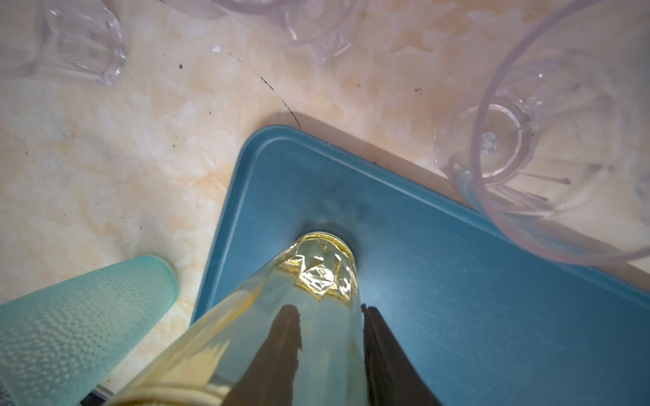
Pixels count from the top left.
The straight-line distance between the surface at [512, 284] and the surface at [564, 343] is 0.059 m.
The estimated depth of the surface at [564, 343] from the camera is 0.171 m.
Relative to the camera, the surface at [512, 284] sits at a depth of 0.169 m.
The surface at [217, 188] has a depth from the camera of 0.199 m.
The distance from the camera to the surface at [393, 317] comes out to 0.190 m.
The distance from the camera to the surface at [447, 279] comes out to 0.177 m.
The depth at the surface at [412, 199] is 0.170 m.
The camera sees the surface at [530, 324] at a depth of 0.172 m.
